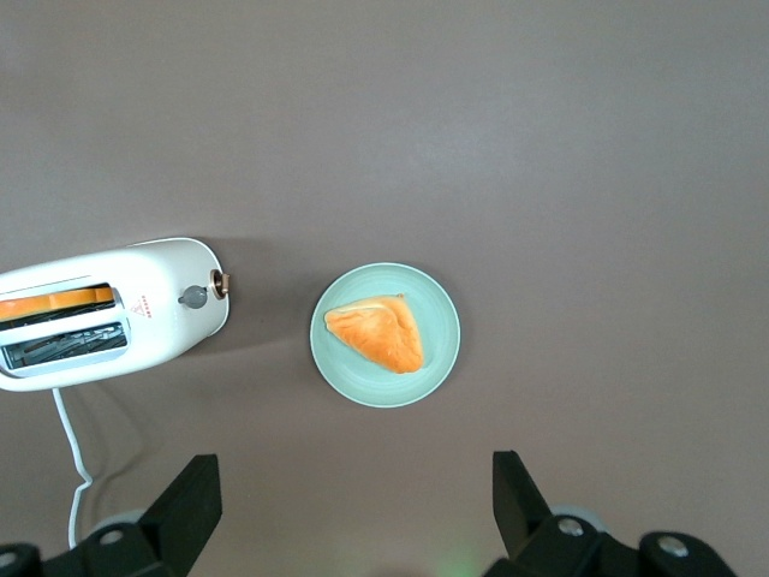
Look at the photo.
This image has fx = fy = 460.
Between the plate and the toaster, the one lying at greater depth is the plate.
